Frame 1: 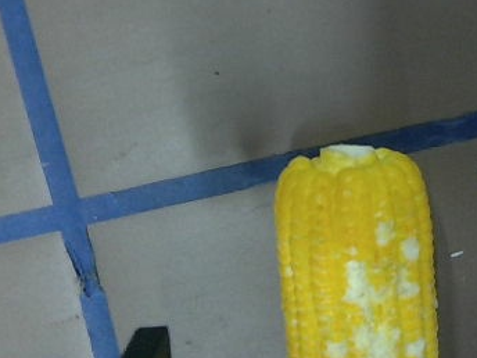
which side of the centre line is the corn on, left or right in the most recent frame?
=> right
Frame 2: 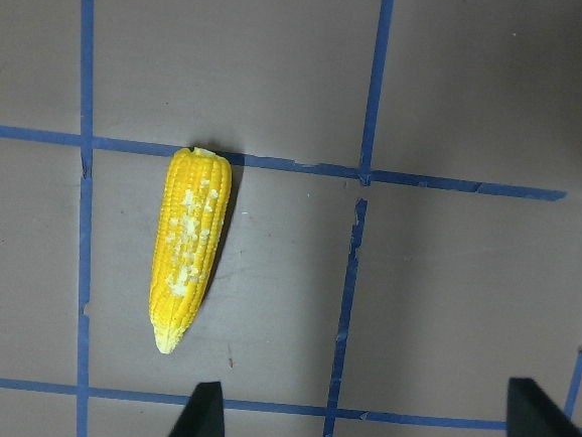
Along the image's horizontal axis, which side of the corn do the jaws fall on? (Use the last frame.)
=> right
